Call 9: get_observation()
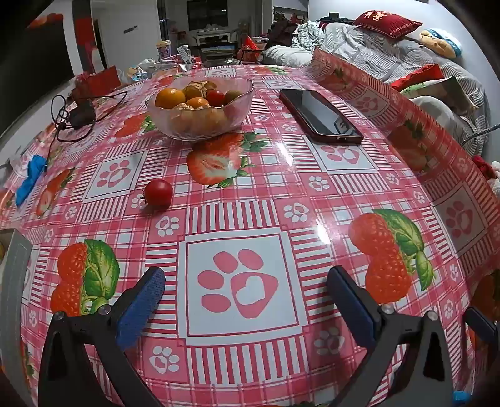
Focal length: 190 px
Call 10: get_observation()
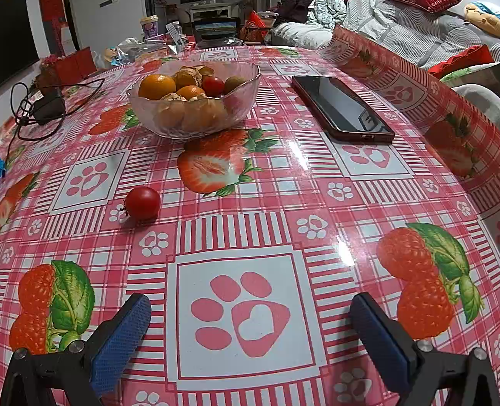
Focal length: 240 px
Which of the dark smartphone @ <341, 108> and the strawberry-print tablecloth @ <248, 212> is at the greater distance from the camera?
the dark smartphone
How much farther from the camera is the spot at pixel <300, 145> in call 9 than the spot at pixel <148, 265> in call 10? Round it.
7 cm
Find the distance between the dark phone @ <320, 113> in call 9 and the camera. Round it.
22 cm
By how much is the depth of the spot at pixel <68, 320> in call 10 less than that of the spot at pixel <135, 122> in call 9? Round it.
15 cm
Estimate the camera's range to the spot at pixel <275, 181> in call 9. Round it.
16 cm
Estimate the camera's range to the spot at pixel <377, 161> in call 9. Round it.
18 cm
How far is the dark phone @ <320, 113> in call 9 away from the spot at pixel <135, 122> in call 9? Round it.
27 cm
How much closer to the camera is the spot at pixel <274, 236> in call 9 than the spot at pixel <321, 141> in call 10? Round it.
7 cm
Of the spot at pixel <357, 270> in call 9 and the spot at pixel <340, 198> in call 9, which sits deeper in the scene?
the spot at pixel <340, 198> in call 9
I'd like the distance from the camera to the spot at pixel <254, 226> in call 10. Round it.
14 cm
